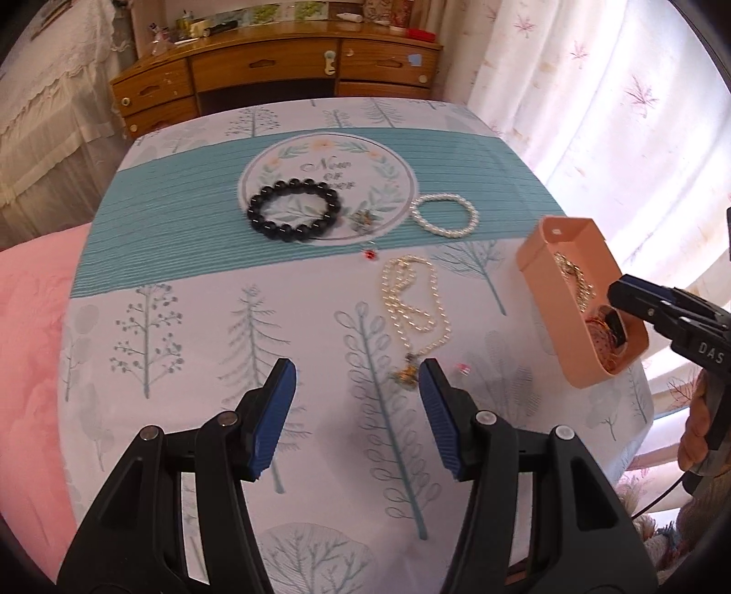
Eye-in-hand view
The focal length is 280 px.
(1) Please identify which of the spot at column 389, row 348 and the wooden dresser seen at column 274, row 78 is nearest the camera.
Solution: the spot at column 389, row 348
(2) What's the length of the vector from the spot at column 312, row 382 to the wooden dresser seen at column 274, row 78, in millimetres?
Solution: about 951mm
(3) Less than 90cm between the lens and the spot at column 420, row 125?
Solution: yes
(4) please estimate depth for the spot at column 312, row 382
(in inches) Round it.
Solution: about 7in
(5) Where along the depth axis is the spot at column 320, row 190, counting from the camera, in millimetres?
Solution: about 275mm
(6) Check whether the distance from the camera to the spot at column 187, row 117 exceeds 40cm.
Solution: yes
